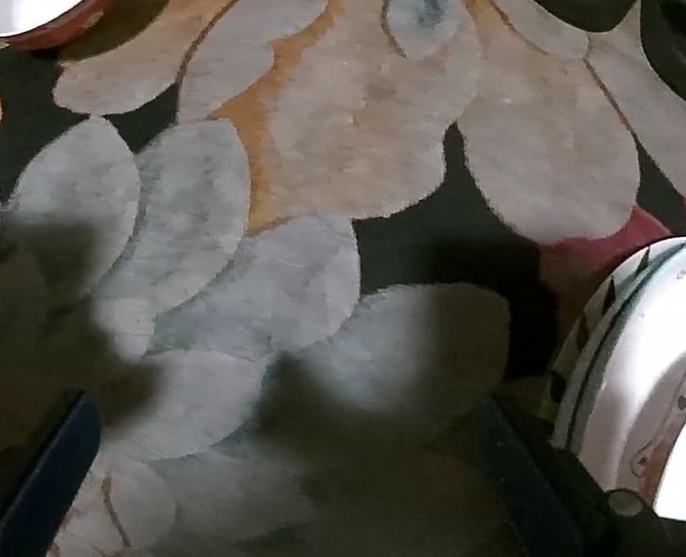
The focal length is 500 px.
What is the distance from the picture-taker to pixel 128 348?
0.21 meters

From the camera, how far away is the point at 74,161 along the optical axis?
0.755ft

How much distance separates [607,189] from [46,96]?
31.6cm

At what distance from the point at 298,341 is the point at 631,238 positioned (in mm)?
178

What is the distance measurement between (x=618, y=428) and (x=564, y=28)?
0.741 ft

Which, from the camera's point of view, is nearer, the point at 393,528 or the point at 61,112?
the point at 393,528

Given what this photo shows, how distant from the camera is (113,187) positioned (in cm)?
22.8

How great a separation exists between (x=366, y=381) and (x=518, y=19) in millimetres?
223

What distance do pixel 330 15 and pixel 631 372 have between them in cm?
23.4

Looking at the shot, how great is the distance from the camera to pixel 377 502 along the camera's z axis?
7.89 inches

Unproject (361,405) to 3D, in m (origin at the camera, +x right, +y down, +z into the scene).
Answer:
(0.009, 0.054, 0.209)

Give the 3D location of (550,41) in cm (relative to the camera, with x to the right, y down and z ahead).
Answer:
(12.6, -13.7, 25.3)

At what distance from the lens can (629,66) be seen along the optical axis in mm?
253

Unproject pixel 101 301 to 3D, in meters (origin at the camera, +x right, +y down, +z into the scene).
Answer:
(-0.113, 0.011, 0.216)

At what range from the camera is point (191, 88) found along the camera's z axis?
240mm

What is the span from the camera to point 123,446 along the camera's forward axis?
0.20m

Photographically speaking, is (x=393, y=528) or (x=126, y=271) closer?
(x=393, y=528)

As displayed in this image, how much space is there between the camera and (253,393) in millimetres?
209

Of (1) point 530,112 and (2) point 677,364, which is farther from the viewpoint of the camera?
(1) point 530,112

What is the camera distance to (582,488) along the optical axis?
78 millimetres

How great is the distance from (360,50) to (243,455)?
8.23 inches
